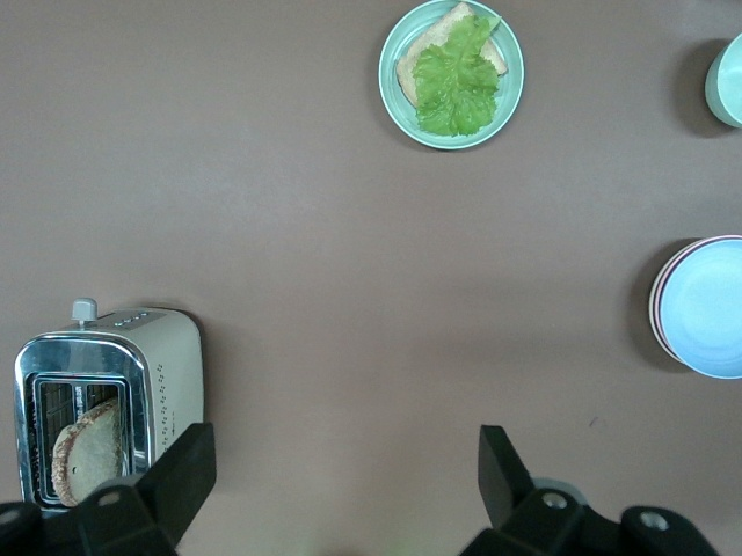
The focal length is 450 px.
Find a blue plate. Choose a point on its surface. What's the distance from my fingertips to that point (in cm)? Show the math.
Where the fingertips would meet: at (346, 452), depth ≈ 16.4 cm
Blue plate: at (710, 309), depth ≈ 65.4 cm
Ahead = object depth - fingertip depth = 65.4 - 16.4 = 49.0 cm
Right of the fingertips ≈ 50.3 cm
Down from the fingertips ≈ -2.3 cm
Distance = √(ahead² + right² + down²) = √(49.0² + 50.3² + (-2.3)²) = 70.3 cm
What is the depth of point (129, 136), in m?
0.63
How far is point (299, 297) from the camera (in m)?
0.66
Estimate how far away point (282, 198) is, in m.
0.65
